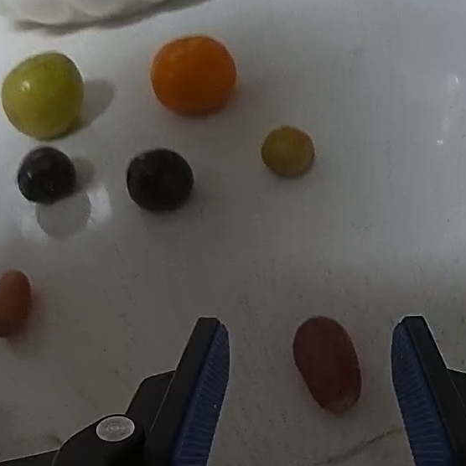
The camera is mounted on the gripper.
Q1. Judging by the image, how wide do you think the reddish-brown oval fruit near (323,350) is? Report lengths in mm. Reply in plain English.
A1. Approximately 18 mm.

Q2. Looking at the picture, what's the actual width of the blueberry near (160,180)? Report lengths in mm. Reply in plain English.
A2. Maybe 29 mm.

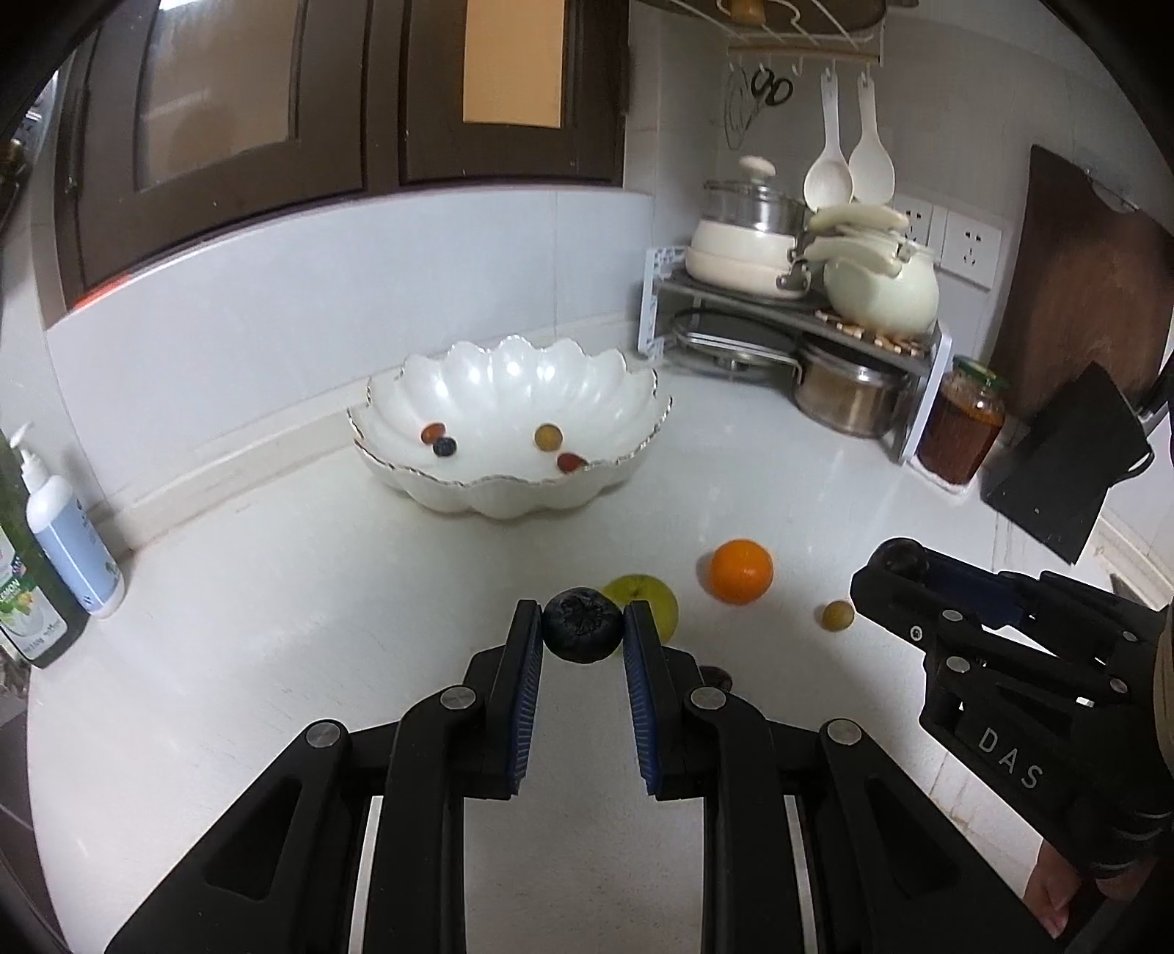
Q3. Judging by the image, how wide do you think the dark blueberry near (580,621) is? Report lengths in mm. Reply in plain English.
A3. Approximately 22 mm.

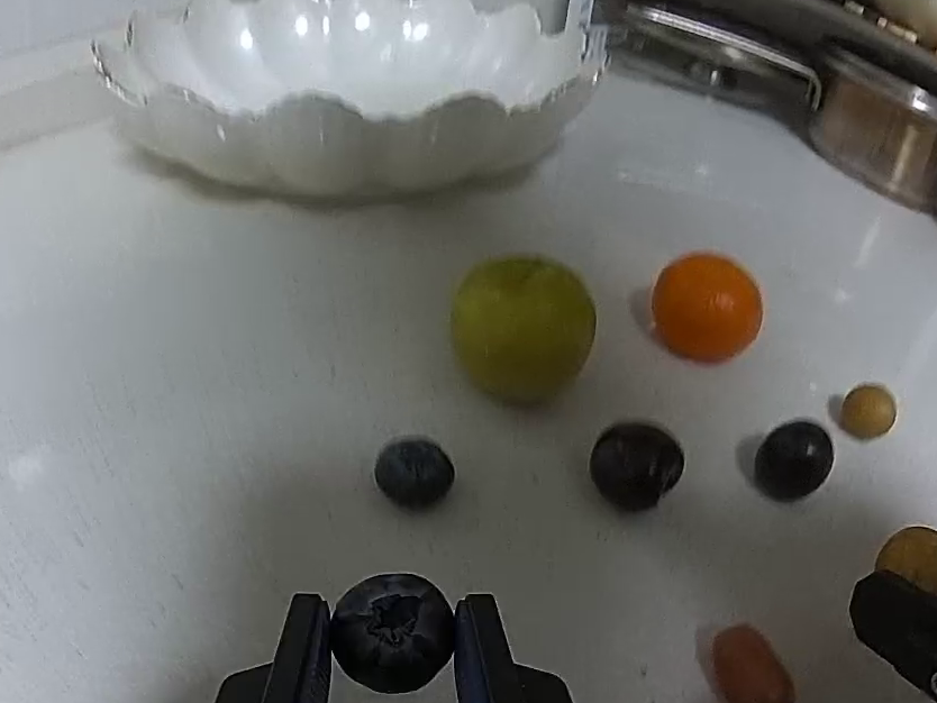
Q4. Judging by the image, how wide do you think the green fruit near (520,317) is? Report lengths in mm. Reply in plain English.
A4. Approximately 46 mm.

